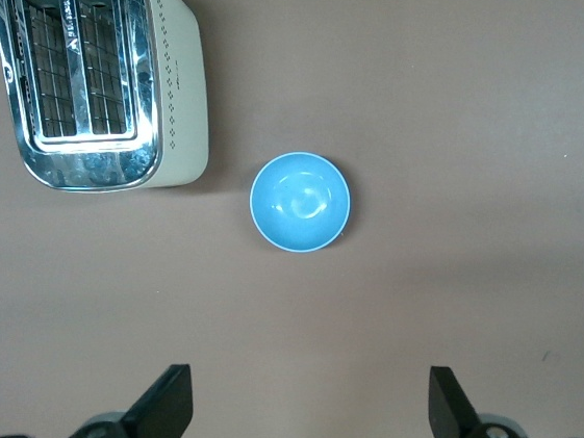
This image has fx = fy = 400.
**To come at the toaster at x=98, y=83 from its side facing the gripper, should you approach it from its right or left, in the camera's view?**
right

**If this photo were flipped top to bottom, which half would the toaster at x=98, y=83 appear in, right or left?**
left

